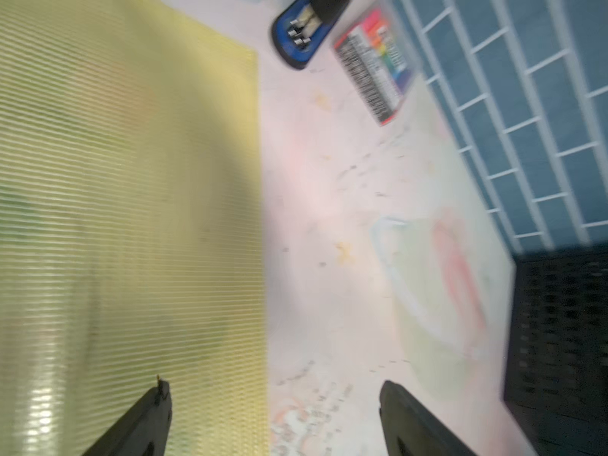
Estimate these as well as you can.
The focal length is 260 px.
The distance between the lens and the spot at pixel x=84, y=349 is 0.10m.
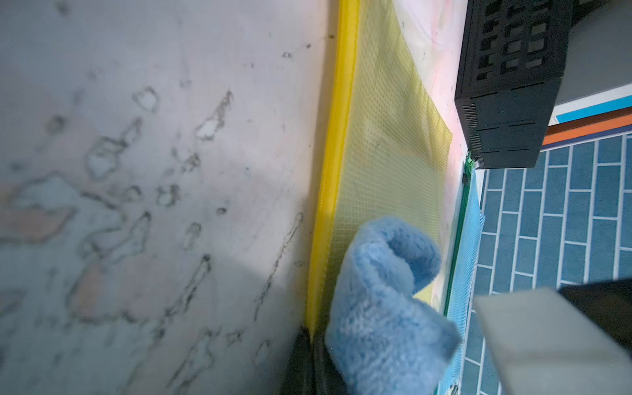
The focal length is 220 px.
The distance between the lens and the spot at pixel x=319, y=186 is 0.09m.
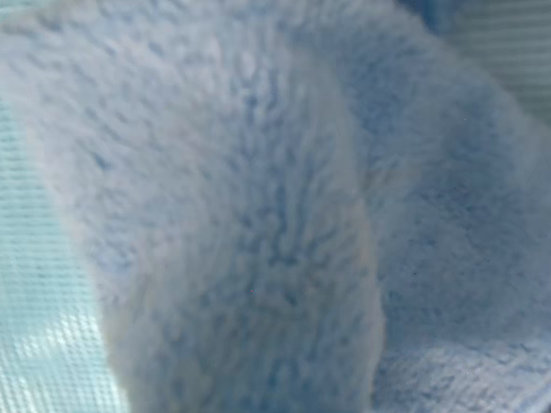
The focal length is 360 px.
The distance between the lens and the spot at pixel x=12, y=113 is 0.10m.
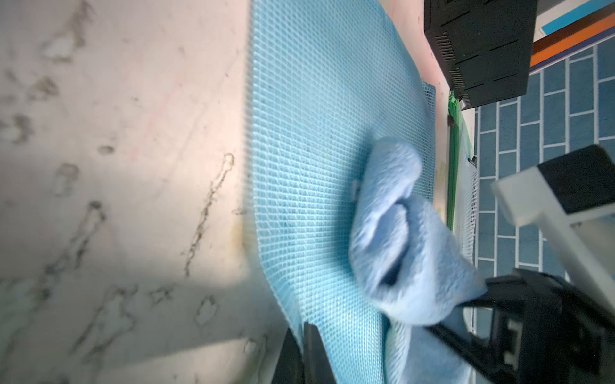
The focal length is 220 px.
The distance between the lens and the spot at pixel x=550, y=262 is 0.52m.
